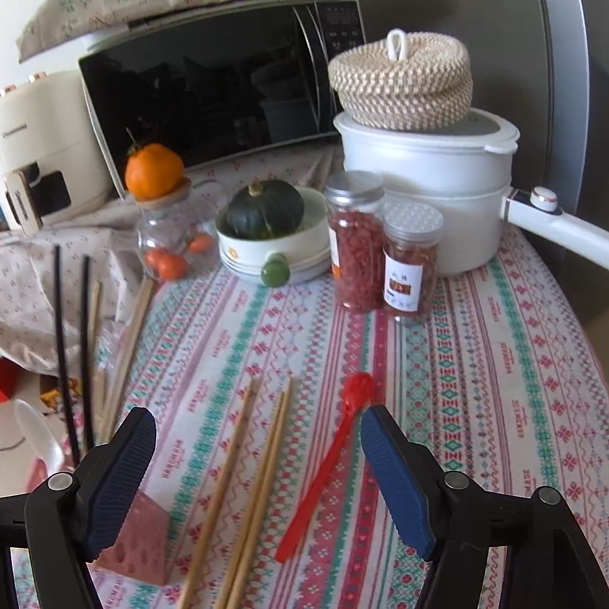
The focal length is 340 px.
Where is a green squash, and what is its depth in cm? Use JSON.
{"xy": [267, 210], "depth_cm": 39.9}
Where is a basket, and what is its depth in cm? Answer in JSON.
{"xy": [402, 81], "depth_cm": 24.1}
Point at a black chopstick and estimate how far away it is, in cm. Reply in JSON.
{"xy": [66, 413], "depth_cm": 16.2}
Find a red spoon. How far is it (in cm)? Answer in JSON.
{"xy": [358, 388], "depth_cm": 30.1}
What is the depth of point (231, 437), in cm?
29.5
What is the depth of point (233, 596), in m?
0.181
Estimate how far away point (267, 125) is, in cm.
50.2
